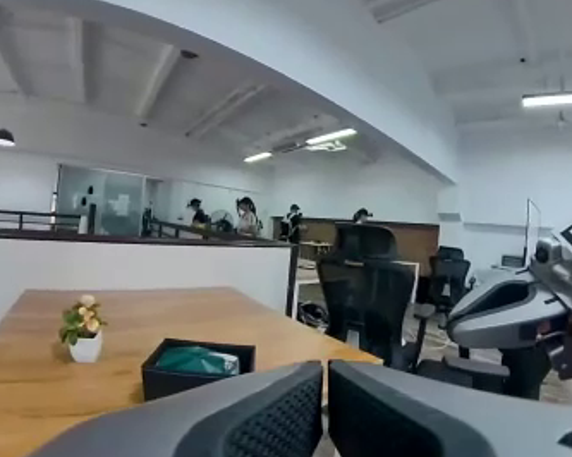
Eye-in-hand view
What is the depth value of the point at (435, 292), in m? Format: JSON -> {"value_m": 2.977}
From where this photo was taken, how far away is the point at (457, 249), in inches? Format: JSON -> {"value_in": 115.6}
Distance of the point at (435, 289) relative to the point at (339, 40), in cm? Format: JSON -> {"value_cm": 308.1}
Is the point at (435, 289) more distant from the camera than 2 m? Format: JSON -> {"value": true}
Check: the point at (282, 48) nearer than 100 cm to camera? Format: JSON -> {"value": false}
